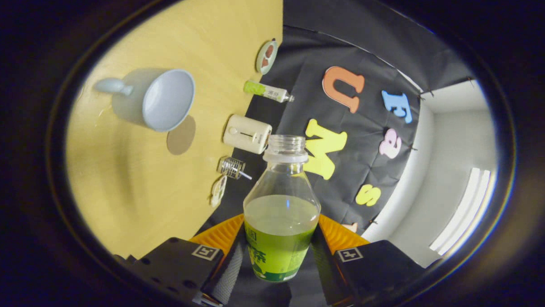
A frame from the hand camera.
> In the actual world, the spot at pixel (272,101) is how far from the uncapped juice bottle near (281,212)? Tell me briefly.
It comes to 30 inches.
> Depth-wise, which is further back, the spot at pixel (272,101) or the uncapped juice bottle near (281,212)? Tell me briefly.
It's the spot at pixel (272,101).
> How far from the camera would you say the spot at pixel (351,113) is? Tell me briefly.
30 inches from the camera.
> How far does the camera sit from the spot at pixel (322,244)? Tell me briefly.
The camera is 3 inches from the spot at pixel (322,244).
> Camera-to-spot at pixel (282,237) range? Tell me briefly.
The camera is 3 inches from the spot at pixel (282,237).
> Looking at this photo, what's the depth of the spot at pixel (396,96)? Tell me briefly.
Depth: 28 inches.
